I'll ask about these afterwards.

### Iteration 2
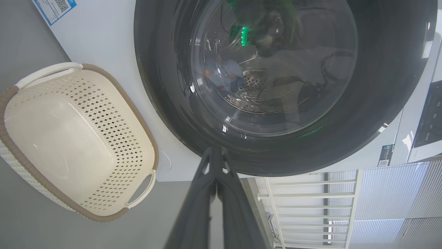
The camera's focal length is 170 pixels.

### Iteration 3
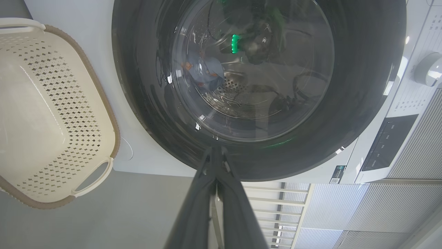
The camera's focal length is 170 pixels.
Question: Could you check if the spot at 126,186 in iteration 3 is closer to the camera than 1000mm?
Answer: Yep.

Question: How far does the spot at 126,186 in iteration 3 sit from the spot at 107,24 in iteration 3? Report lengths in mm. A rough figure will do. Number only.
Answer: 514

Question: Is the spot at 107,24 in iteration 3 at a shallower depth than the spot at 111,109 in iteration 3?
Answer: Yep.

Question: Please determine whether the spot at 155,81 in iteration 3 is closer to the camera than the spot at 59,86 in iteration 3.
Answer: Yep.

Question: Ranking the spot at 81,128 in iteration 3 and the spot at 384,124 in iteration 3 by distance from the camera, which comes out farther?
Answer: spot at 81,128 in iteration 3

